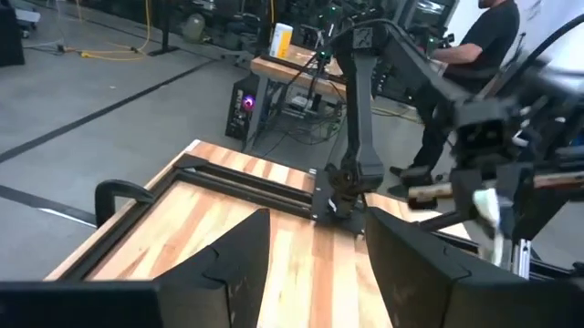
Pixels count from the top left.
point column 59, row 138 vs point column 474, row 171 depth delta: 5.5 ft
point column 561, row 239 depth value: 8.6 ft
point column 394, row 189 camera distance: 8.6 ft
measured depth of point column 306, row 73: 5.8 ft
measured depth of point column 107, row 137: 7.1 ft
